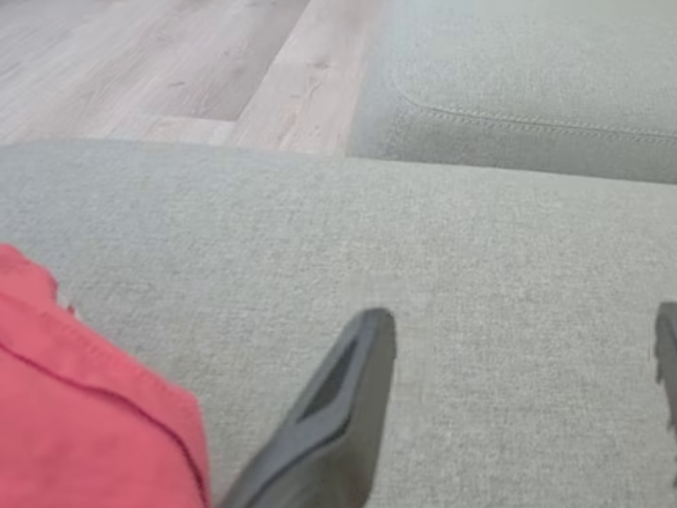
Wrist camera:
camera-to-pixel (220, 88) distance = 1.422 meters
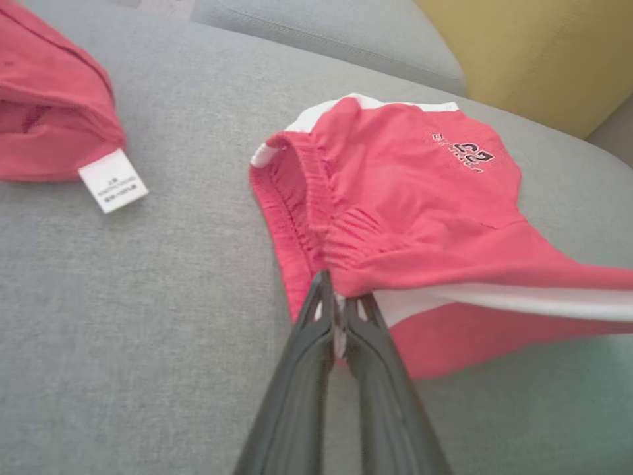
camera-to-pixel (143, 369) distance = 0.159 meters
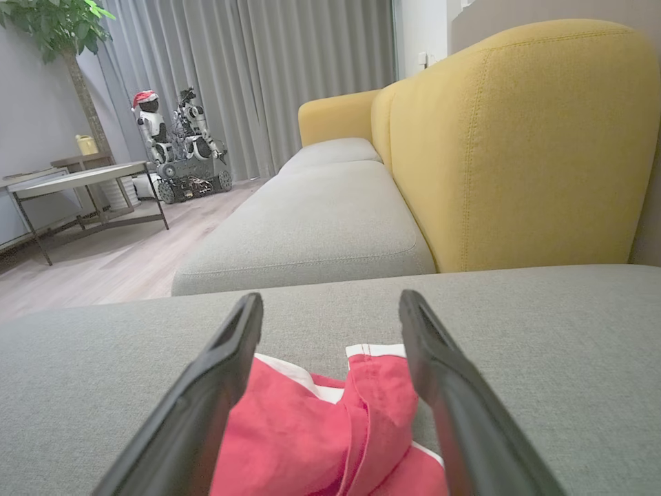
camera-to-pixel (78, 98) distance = 3.008 meters
